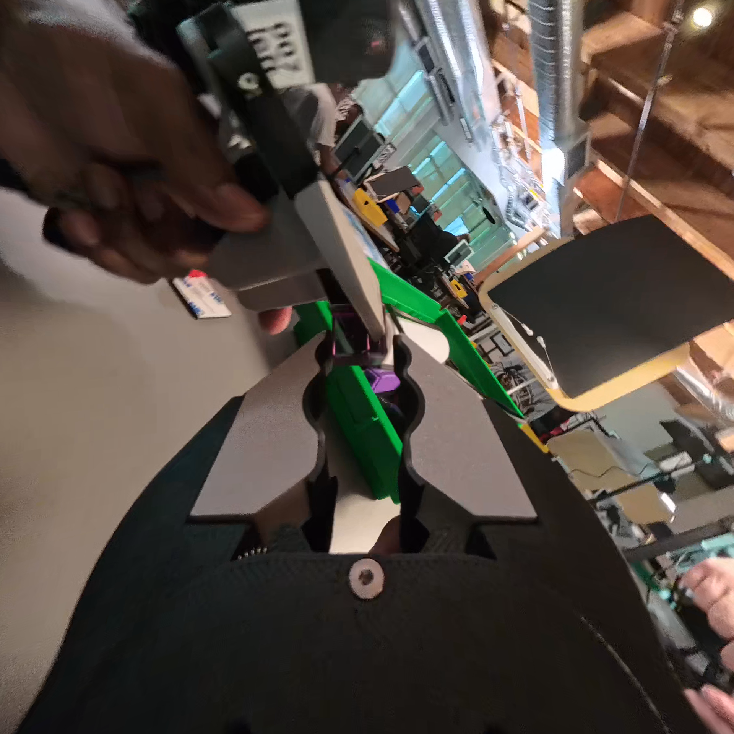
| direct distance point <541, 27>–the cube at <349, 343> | 3944 mm |
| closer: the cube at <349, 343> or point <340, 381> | the cube at <349, 343> |
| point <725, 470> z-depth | 1244 mm |
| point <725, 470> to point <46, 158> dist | 1996 mm |
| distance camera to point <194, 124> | 115 mm |
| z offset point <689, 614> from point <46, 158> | 2477 mm |
